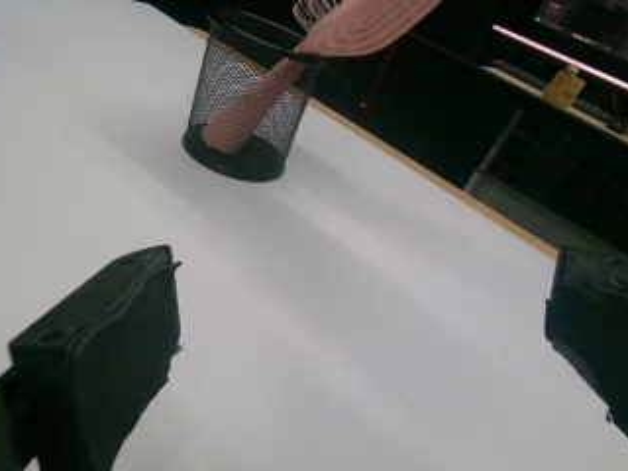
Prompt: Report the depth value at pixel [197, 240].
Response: Looks like 24.7 cm.

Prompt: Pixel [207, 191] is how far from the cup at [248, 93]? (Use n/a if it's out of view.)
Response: It comes to 7.2 cm.

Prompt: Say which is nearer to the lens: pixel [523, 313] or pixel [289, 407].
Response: I'd say pixel [289, 407].

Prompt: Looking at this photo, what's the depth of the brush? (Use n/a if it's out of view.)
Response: I'd say 25.7 cm.

